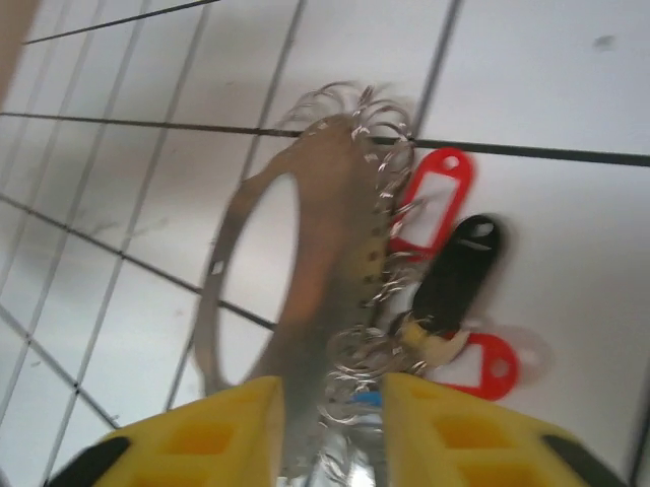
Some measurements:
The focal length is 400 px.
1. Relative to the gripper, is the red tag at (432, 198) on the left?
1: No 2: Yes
1
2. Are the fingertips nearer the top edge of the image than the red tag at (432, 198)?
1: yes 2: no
2
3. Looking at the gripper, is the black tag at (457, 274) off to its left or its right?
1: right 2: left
1
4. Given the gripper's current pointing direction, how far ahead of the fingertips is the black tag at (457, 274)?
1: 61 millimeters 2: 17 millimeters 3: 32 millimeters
1
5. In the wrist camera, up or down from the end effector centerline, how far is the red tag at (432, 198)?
up 16 millimeters
